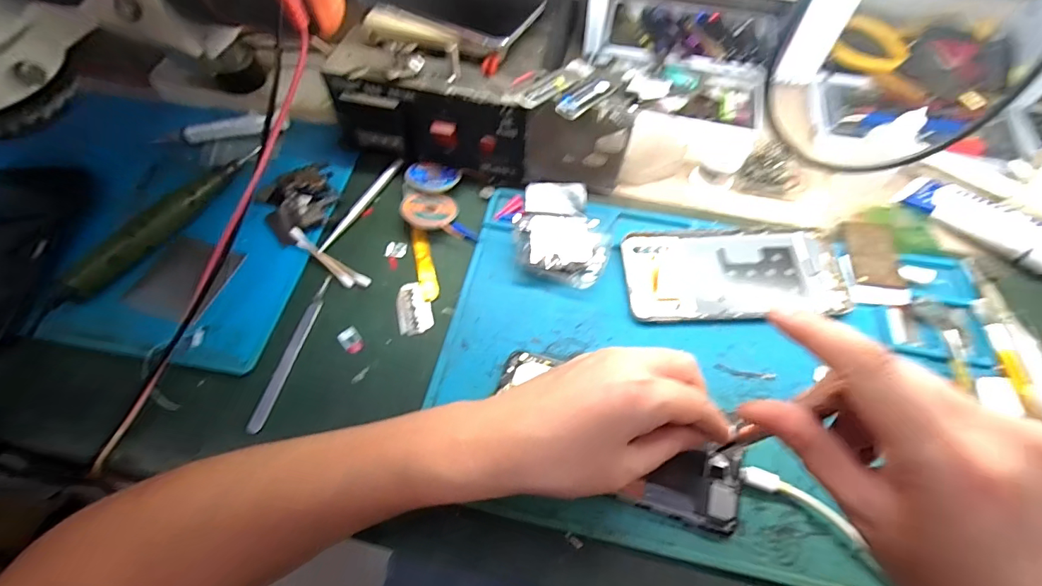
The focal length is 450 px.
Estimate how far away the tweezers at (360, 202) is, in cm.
38.7
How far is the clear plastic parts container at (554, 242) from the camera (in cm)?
35.2
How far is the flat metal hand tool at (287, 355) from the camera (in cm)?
31.7
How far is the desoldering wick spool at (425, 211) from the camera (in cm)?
37.1
